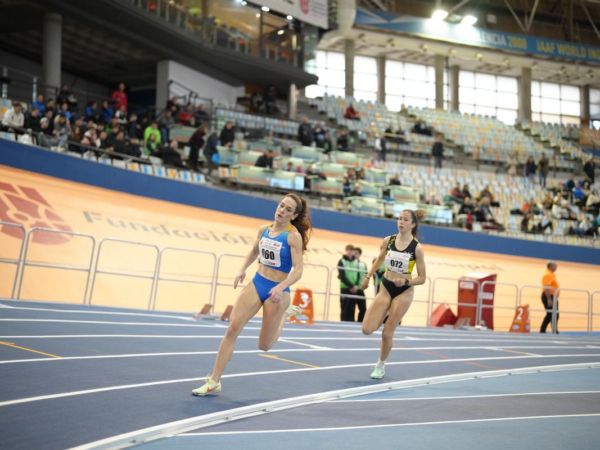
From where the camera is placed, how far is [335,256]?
20430mm

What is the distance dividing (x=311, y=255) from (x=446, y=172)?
16.5 meters

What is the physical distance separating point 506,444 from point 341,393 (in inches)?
85.8

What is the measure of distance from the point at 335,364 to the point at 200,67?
24.4 m

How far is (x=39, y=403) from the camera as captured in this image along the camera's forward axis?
505cm

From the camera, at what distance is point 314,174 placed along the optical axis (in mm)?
24372

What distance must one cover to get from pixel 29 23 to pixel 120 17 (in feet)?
12.0

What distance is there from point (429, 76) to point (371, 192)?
26782mm

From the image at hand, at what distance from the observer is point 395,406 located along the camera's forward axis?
624 centimetres

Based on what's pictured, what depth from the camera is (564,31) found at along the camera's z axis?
4885cm

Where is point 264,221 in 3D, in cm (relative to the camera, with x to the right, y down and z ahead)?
(-114, -12, 2226)

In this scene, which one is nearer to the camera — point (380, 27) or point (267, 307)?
point (267, 307)

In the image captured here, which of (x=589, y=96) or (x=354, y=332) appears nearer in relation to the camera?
(x=354, y=332)

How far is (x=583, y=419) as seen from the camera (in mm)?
5832

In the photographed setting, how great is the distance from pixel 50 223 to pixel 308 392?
31.7 ft

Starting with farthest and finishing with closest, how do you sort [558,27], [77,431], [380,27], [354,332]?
[558,27] → [380,27] → [354,332] → [77,431]

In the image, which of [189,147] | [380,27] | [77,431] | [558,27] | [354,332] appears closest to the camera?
[77,431]

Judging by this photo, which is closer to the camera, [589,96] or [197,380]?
[197,380]

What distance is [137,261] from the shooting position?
14670 mm

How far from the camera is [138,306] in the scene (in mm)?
13347

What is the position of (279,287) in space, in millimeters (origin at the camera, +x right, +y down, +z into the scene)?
(-172, 528, 5974)

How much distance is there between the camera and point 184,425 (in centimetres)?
489

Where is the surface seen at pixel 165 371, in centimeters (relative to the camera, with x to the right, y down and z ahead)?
(-131, 143, 687)
